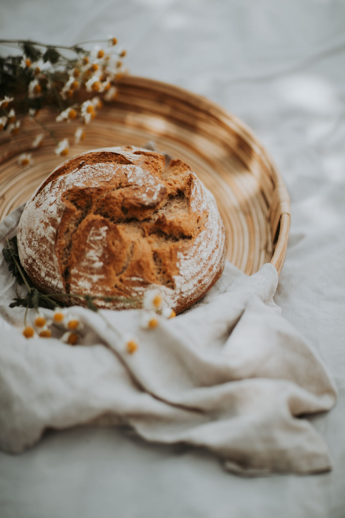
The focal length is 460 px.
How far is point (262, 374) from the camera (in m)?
0.41
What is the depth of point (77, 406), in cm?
37.3
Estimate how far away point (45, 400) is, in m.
0.38
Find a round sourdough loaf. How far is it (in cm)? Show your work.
Pixel: (123, 229)
Opposite edges: (19, 223), (224, 237)
Span in pixels = √((224 − 19)² + (237 − 223)²) = 205 px
Actual span ≈ 20.5 cm
Distance = focal length × actual span / span in pixels = 460 × 20.5 / 205 = 46.0 cm
